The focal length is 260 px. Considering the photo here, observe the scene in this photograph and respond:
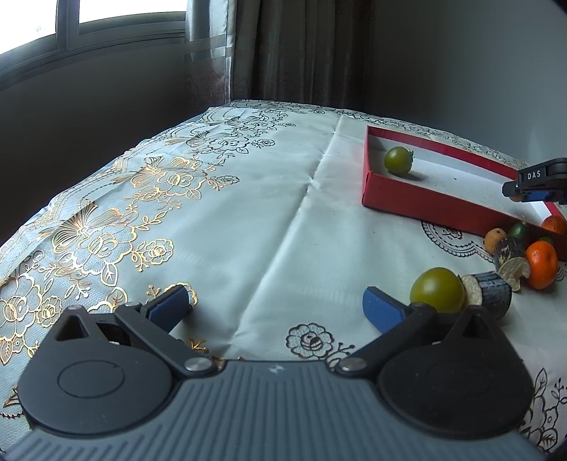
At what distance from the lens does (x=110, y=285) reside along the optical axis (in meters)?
0.15

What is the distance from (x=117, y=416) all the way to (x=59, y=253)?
199 mm

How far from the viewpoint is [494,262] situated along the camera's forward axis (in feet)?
0.59

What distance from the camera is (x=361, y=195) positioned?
254 millimetres

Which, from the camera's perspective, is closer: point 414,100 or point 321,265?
point 321,265

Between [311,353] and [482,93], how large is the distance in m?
1.25

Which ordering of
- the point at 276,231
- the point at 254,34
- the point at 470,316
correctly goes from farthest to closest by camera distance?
the point at 254,34, the point at 276,231, the point at 470,316

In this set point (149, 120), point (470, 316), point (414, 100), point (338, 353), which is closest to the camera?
point (470, 316)

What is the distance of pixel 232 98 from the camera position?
2.155ft

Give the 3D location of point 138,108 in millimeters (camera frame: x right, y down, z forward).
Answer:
(-395, -333, 631)

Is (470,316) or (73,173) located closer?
(470,316)

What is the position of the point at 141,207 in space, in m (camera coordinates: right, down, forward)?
(-0.126, -0.016, 0.225)

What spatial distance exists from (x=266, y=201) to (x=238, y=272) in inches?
3.54

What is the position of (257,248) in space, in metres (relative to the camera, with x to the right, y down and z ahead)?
(-0.013, 0.017, 0.189)

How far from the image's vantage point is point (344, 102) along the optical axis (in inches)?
44.19

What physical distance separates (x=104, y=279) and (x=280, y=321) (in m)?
0.12

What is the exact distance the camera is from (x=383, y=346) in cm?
6.7

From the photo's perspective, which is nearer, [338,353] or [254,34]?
[338,353]

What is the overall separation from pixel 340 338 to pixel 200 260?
0.341 feet

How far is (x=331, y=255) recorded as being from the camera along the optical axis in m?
0.19

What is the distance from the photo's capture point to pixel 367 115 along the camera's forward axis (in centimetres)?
56.3

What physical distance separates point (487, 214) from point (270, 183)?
8.68 inches

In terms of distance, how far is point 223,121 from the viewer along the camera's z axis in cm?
46.3
